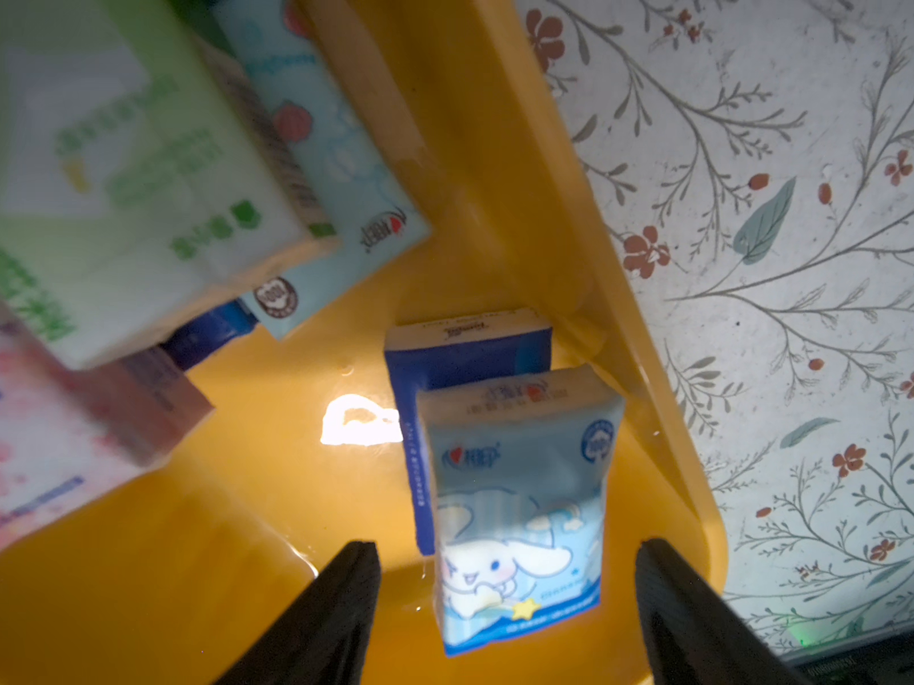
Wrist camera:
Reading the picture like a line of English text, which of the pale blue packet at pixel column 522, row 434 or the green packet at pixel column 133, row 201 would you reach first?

the green packet

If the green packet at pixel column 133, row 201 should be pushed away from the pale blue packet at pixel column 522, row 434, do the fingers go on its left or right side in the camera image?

right

